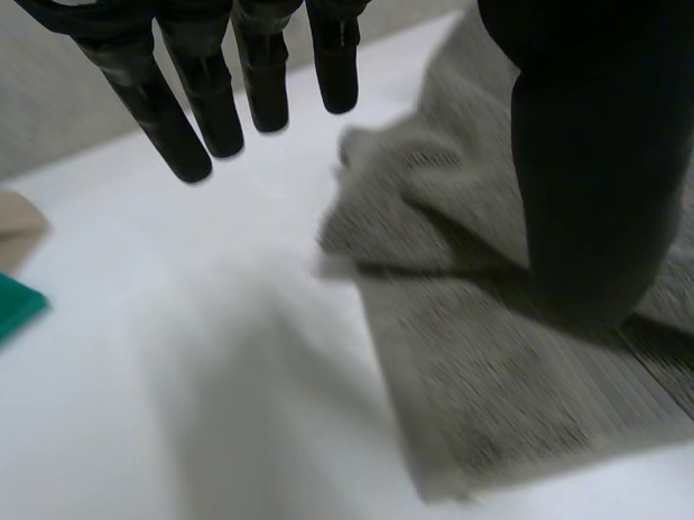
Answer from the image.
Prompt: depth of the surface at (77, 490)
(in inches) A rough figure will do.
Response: 7 inches.

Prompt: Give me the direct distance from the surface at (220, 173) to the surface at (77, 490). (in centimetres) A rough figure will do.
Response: 30 centimetres.

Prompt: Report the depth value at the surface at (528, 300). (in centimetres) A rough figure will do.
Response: 22 centimetres.

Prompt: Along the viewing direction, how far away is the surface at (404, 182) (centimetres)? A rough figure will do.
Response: 25 centimetres.

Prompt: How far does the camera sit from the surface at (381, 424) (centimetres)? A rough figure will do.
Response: 19 centimetres.

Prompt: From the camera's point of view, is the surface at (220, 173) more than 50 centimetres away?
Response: No.

